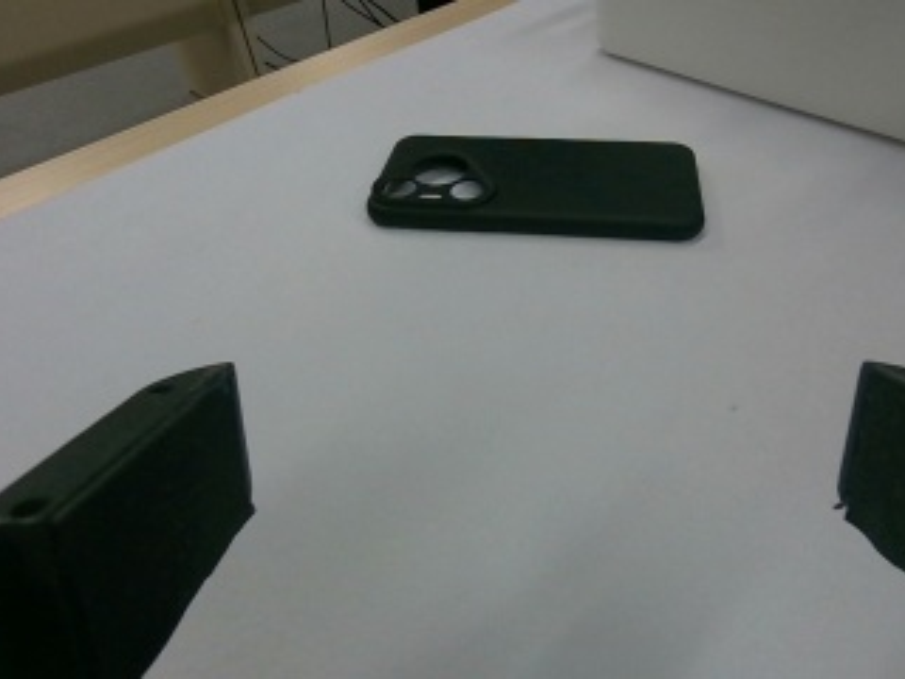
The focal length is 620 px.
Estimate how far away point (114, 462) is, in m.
0.066
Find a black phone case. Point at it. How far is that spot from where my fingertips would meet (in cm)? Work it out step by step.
Where the fingertips would meet: at (547, 380), depth ≈ 11.4 cm
Black phone case: at (564, 188), depth ≈ 30.9 cm
Forward = object depth − fingertip depth = 30.9 − 11.4 = 19.5 cm
Right of the fingertips ≈ 2.5 cm
Down from the fingertips ≈ -8.4 cm
Distance = √(forward² + right² + down²) = √(19.5² + 2.5² + (-8.4)²) = 21.4 cm
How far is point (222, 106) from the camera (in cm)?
45.5
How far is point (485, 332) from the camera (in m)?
0.256
